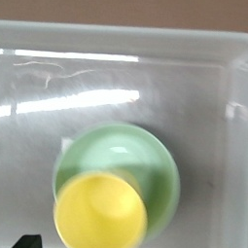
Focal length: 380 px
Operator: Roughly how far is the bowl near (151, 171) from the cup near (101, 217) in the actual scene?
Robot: about 91 mm
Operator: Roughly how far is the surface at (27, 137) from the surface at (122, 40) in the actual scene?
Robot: about 155 mm
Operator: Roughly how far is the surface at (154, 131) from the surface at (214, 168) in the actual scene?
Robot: about 77 mm
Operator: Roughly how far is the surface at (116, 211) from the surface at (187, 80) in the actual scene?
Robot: about 159 mm
